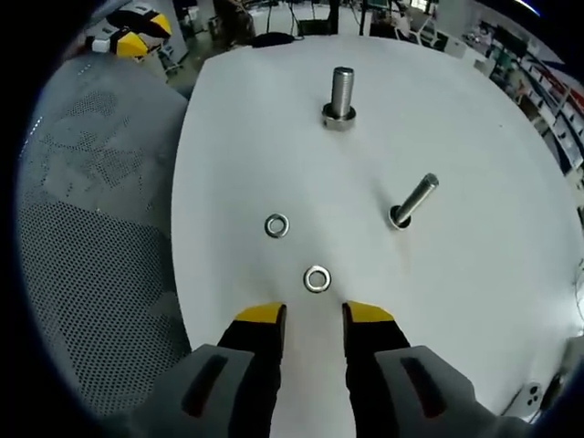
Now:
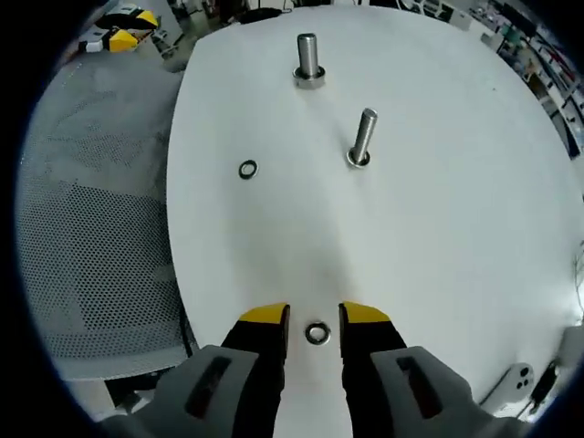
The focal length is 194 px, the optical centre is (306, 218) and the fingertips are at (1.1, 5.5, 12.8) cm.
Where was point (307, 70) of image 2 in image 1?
[338, 110]
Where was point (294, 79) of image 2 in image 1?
[321, 118]
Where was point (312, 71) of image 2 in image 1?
[343, 111]
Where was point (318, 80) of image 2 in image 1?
[349, 122]
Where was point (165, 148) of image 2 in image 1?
[169, 173]
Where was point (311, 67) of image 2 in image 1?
[343, 106]
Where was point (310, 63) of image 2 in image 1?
[343, 102]
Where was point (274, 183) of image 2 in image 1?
[307, 238]
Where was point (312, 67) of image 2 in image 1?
[344, 106]
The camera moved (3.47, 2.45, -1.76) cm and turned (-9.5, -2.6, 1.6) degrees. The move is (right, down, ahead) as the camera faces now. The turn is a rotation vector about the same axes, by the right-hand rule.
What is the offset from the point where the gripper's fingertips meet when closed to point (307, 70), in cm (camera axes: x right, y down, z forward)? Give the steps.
Match in image 1: (338, 110)
Lens distortion: too large to triangulate
Estimated depth: about 16.3 cm
Right of the camera: about 0.1 cm
Down from the camera: about -15.9 cm
From the fingertips = (right, down, depth) - fingertips = (0.1, -15.9, 16.3) - (1.1, 5.5, 12.8) = (-1.0, -21.4, 3.5) cm
Between the fingers? no
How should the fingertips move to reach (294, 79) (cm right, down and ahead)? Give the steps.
Match in image 1: (321, 118)
Lens distortion: too large to triangulate
Estimated depth: about 19.2 cm
Right of the camera: about -1.5 cm
Down from the camera: about -17.0 cm
From the fingertips = (right, down, depth) - fingertips = (-1.5, -17.0, 19.2) - (1.1, 5.5, 12.8) = (-2.6, -22.5, 6.4) cm
Between the fingers? no
